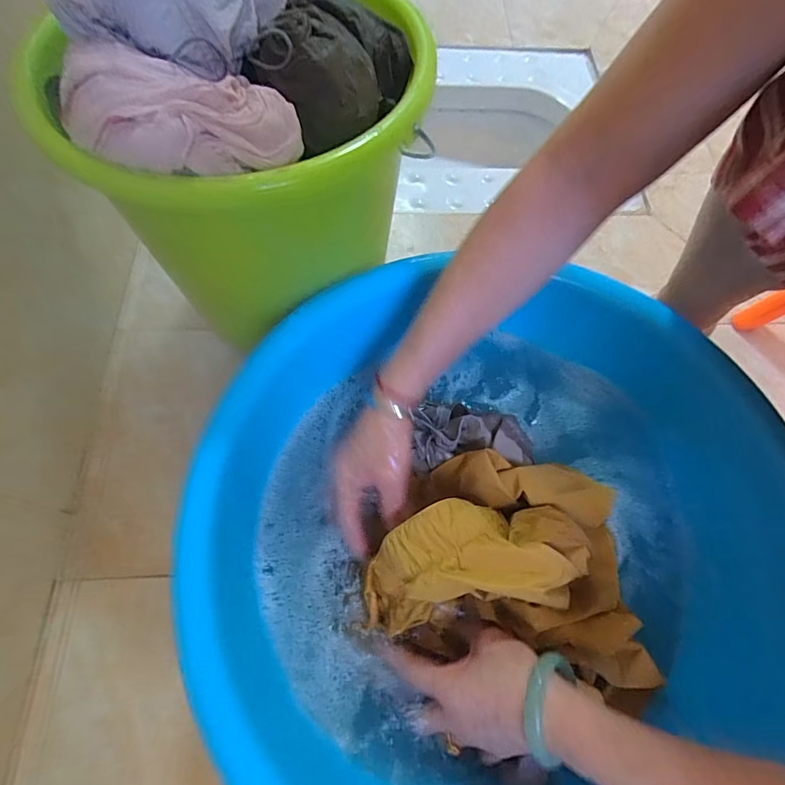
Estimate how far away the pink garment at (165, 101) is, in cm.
29.6
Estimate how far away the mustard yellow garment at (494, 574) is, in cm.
38.2
